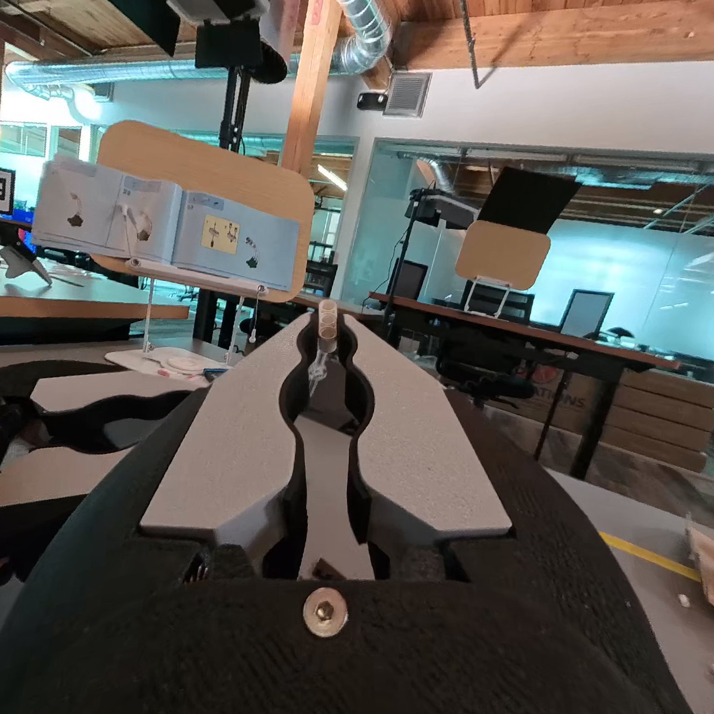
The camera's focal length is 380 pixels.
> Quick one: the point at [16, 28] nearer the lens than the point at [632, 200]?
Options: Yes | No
No
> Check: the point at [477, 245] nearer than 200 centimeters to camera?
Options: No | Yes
Yes
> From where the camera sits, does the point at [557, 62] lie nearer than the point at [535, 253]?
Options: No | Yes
No
